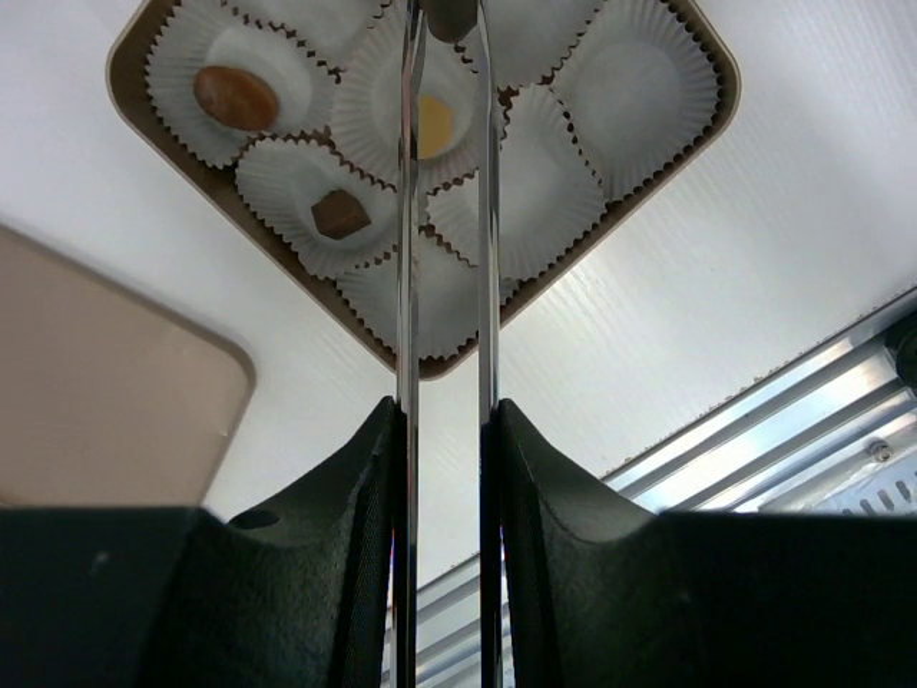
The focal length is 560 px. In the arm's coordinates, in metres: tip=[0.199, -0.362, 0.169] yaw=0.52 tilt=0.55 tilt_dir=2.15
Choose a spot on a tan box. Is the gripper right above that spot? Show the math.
Tan box: pixel (129, 53)
Going straight down, the gripper lands at: (459, 297)
Gap right in the image ≈ -0.128 m
Gap up in the image ≈ 0.103 m
Image right, in the arm's axes = (cos(yaw), sin(yaw)) = (cos(0.52), sin(0.52)) = (0.868, 0.497)
Image up, in the arm's axes = (-sin(yaw), cos(yaw)) = (-0.497, 0.868)
Move = gap right × image right + gap up × image up = -0.128 × (0.868, 0.497) + 0.103 × (-0.497, 0.868) = (-0.162, 0.026) m
Target = tip + move = (0.199, -0.362) + (-0.162, 0.026) = (0.037, -0.336) m
Length of the move = √((-0.162)² + 0.026²) = 0.164 m
Lined up (within 0.02 m)? 0.164 ≥ 0.02, so no
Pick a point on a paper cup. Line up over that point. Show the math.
Paper cup: pixel (635, 85)
Going straight down, the gripper lands at: (459, 297)
Gap right in the image ≈ 0.079 m
Gap up in the image ≈ 0.098 m
Image right, in the arm's axes = (cos(yaw), sin(yaw)) = (cos(0.52), sin(0.52)) = (0.868, 0.497)
Image up, in the arm's axes = (-sin(yaw), cos(yaw)) = (-0.497, 0.868)
Move = gap right × image right + gap up × image up = 0.079 × (0.868, 0.497) + 0.098 × (-0.497, 0.868) = (0.020, 0.124) m
Target = tip + move = (0.199, -0.362) + (0.020, 0.124) = (0.219, -0.238) m
Length of the move = √(0.020² + 0.124²) = 0.126 m
Lined up already (within 0.02 m)? 0.126 ≥ 0.02, so no
